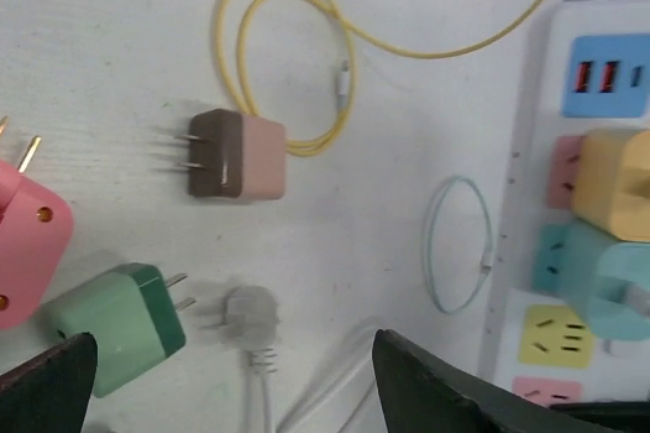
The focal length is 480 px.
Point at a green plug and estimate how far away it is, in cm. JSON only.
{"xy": [110, 329], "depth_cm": 18.8}
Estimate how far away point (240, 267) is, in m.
0.264
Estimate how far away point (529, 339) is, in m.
0.248
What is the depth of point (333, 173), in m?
0.313
